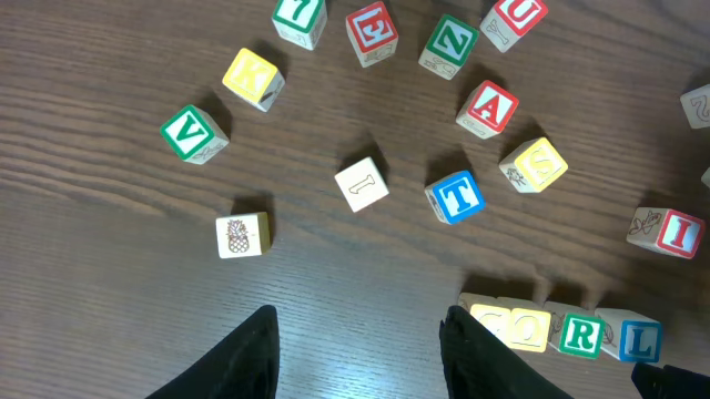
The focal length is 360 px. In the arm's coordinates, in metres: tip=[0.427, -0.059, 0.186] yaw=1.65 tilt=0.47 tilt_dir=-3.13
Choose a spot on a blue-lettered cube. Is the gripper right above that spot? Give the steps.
Blue-lettered cube: at (455, 195)
Going straight down, the gripper lands at: (347, 245)
Gap right in the picture ≈ 0.077 m
Gap up in the picture ≈ 0.040 m
Picture right, in the arm's axes = (cos(yaw), sin(yaw)) = (cos(1.65), sin(1.65)) = (-0.079, 0.997)
Picture up, in the arm's axes = (-sin(yaw), cos(yaw)) = (-0.997, -0.079)
Move = gap right × picture right + gap up × picture up = 0.077 × (-0.079, 0.997) + 0.040 × (-0.997, -0.079) = (-0.046, 0.074) m
Goal = tip + move = (0.427, -0.059) + (-0.046, 0.074) = (0.381, 0.015) m
Length of the move = √((-0.046)² + 0.074²) = 0.087 m
Lined up (within 0.02 m)? 0.087 ≥ 0.02, so no
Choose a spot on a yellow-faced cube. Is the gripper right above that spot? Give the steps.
Yellow-faced cube: at (534, 166)
Going straight down, the gripper lands at: (347, 245)
Gap right in the picture ≈ 0.134 m
Gap up in the picture ≈ 0.062 m
Picture right, in the arm's axes = (cos(yaw), sin(yaw)) = (cos(1.65), sin(1.65)) = (-0.079, 0.997)
Picture up, in the arm's axes = (-sin(yaw), cos(yaw)) = (-0.997, -0.079)
Move = gap right × picture right + gap up × picture up = 0.134 × (-0.079, 0.997) + 0.062 × (-0.997, -0.079) = (-0.072, 0.129) m
Goal = tip + move = (0.427, -0.059) + (-0.072, 0.129) = (0.355, 0.070) m
Length of the move = √((-0.072)² + 0.129²) = 0.148 m
Lined up (within 0.02 m)? 0.148 ≥ 0.02, so no
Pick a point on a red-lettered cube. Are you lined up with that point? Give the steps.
Red-lettered cube: at (492, 103)
Going straight down, the gripper lands at: (347, 245)
Gap right in the picture ≈ 0.103 m
Gap up in the picture ≈ 0.107 m
Picture right, in the arm's axes = (cos(yaw), sin(yaw)) = (cos(1.65), sin(1.65)) = (-0.079, 0.997)
Picture up, in the arm's axes = (-sin(yaw), cos(yaw)) = (-0.997, -0.079)
Move = gap right × picture right + gap up × picture up = 0.103 × (-0.079, 0.997) + 0.107 × (-0.997, -0.079) = (-0.115, 0.094) m
Goal = tip + move = (0.427, -0.059) + (-0.115, 0.094) = (0.312, 0.035) m
Length of the move = √((-0.115)² + 0.094²) = 0.149 m
Lined up (within 0.02 m)? 0.149 ≥ 0.02, so no
